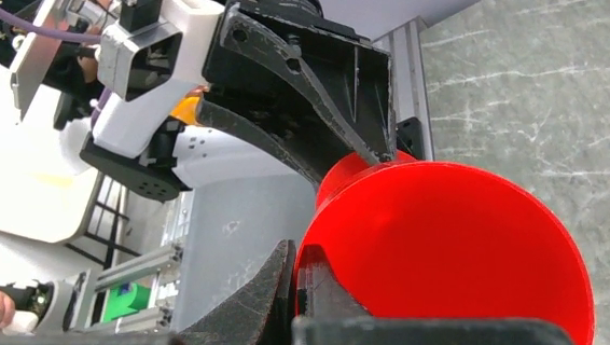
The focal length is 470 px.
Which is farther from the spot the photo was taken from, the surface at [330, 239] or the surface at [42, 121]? The surface at [42, 121].
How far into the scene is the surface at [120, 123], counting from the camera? Around 0.494 m.
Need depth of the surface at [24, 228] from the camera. Around 2.390 m.
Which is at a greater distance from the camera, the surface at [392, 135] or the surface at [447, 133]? The surface at [447, 133].
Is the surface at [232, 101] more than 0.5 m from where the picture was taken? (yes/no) No.
